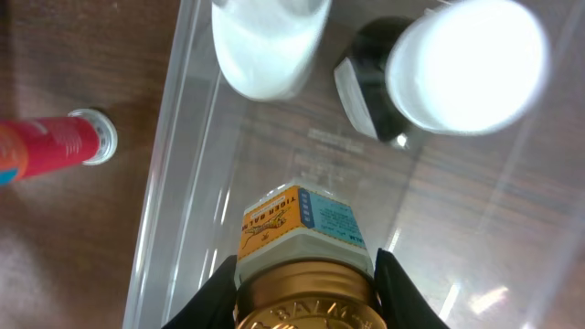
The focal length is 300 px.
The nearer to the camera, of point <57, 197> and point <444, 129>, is point <444, 129>.
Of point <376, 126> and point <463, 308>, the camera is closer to point <376, 126>.
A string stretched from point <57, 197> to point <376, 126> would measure 0.212m.
